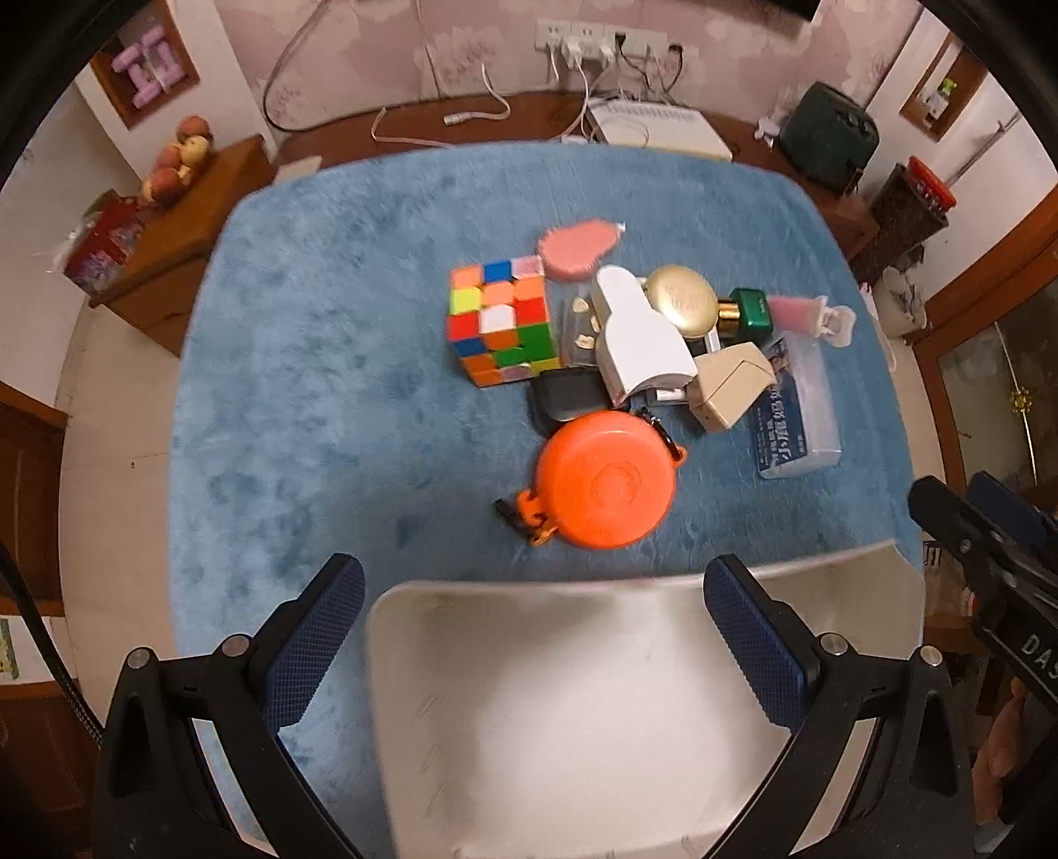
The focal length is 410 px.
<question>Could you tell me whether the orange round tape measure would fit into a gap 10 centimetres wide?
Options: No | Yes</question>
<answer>Yes</answer>
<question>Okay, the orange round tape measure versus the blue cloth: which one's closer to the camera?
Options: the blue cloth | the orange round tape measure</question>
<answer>the orange round tape measure</answer>
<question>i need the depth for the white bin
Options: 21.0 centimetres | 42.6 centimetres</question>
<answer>21.0 centimetres</answer>
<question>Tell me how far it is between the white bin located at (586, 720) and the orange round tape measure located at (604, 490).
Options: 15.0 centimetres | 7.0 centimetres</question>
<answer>15.0 centimetres</answer>
